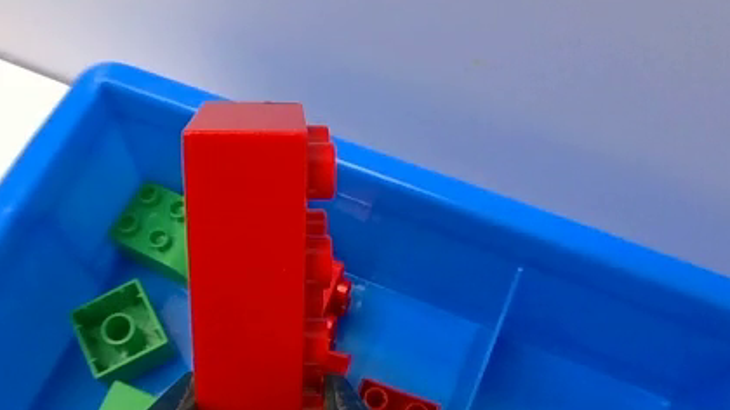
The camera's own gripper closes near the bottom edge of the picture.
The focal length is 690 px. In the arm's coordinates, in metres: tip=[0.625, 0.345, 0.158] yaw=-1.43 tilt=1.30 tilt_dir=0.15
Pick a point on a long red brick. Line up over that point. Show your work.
Long red brick: pixel (249, 310)
Spot straight below the gripper: (263, 390)
Error right in the image ≈ 0.001 m
Error up in the image ≈ 0.002 m
Image right, in the arm's axes = (cos(yaw), sin(yaw)) = (cos(-1.43), sin(-1.43)) = (0.140, -0.990)
Image up, in the arm's axes = (-sin(yaw), cos(yaw)) = (0.990, 0.140)
Move = error right × image right + error up × image up = 0.001 × (0.140, -0.990) + 0.002 × (0.990, 0.140) = (0.002, -0.001) m
Target = tip + move = (0.625, 0.345) + (0.002, -0.001) = (0.627, 0.344) m
Distance to move = √(0.002² + (-0.001)²) = 0.002 m
Lined up before the move (within 0.02 m)? 0.002 < 0.02, so yes
